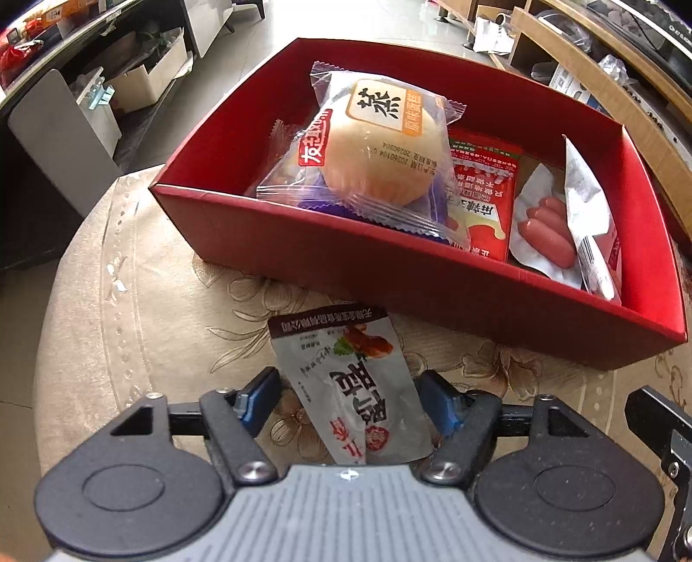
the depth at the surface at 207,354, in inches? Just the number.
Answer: 6.5
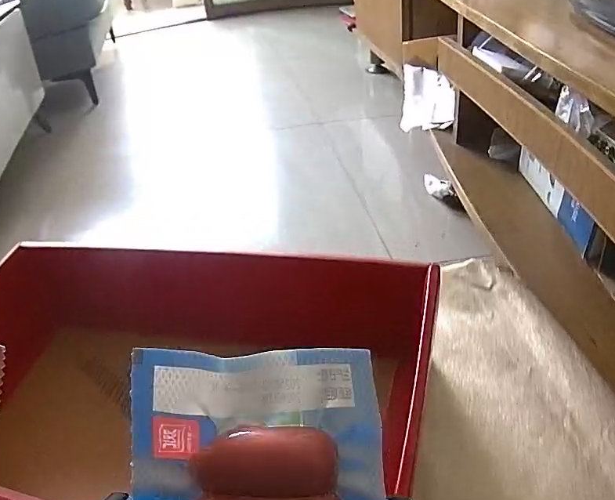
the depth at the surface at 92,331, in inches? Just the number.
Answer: 15.2
